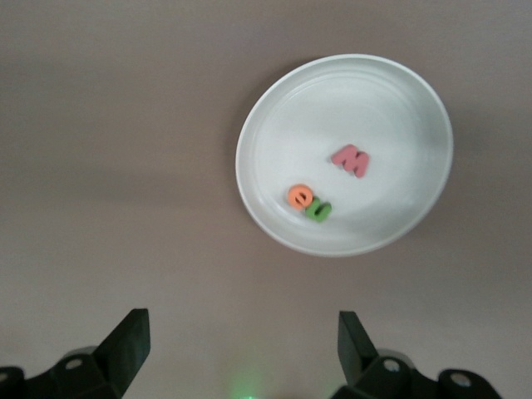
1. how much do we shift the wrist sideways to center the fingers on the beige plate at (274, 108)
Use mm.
Right 18 millimetres
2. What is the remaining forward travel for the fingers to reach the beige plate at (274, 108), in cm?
14.1 centimetres
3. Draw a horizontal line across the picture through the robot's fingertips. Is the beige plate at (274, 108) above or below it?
Above
